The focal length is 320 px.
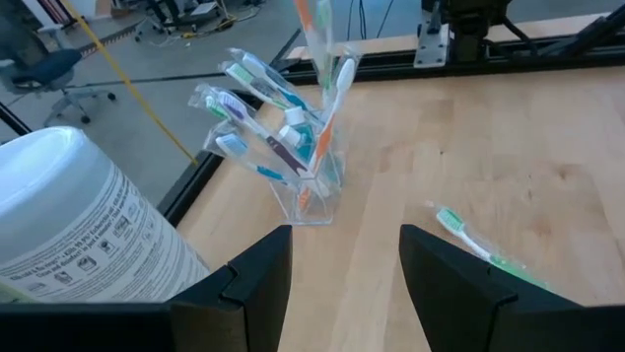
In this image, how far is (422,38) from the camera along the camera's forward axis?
59.6 cm

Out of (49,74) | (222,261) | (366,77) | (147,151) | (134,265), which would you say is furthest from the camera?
(49,74)

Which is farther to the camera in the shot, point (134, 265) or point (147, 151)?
point (147, 151)

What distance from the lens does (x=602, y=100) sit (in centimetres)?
40.7

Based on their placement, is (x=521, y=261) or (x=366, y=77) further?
(x=366, y=77)

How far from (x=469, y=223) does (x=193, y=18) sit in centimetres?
457.5

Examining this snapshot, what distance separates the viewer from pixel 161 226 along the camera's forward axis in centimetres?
27.6

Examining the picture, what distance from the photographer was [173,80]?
3.163 metres

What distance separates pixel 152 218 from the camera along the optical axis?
26.6 cm

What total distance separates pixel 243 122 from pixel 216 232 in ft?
0.585

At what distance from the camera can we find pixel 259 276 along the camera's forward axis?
0.069 meters

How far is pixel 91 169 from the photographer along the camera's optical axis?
8.49 inches

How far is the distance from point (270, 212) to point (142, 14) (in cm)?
553.8

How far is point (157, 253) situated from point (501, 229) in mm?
323

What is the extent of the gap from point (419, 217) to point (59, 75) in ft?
11.447

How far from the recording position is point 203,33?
3.927m

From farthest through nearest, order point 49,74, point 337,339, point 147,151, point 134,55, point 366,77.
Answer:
point 134,55, point 49,74, point 147,151, point 366,77, point 337,339

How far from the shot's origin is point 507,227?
0.318 m

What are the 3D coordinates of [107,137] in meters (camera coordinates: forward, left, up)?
(2.704, 1.736, 0.326)

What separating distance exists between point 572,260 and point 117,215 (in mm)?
379

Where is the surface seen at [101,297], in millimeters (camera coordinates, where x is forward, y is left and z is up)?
(231, 155, -89)

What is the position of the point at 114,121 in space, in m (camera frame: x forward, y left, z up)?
(2.881, 1.786, 0.490)

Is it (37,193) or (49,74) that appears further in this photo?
(49,74)
